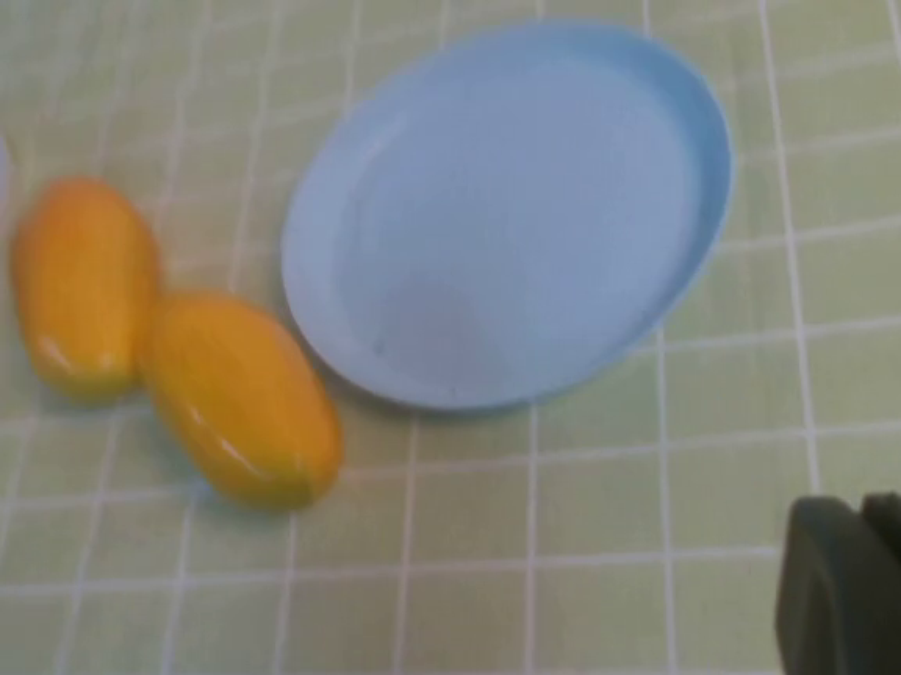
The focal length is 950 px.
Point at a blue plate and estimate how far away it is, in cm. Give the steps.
Pixel: (510, 203)
Opposite edges: (311, 346), (704, 84)
Apparent size = √((704 − 311)² + (346 − 84)²) = 472 px
True size ≈ 18.8 cm
Depth = focal length × true size / apparent size = 950 × 18.8 / 472 = 37.8 cm
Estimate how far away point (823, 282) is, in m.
0.343
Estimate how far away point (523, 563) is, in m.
0.341
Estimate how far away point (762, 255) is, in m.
0.355
